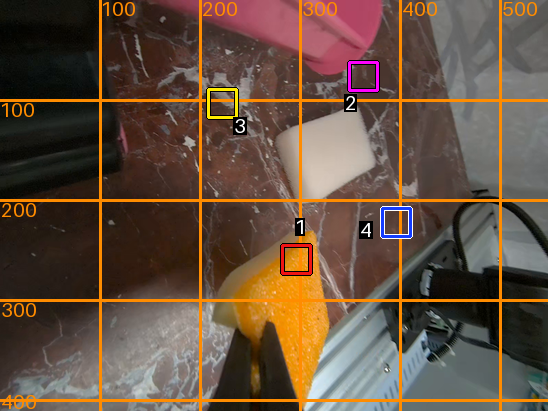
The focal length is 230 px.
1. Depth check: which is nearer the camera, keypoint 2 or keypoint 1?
Keypoint 1.
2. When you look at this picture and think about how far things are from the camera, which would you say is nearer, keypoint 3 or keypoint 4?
Keypoint 3.
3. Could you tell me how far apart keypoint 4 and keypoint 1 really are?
About 27.3 cm.
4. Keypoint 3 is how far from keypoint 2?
About 22.4 cm.
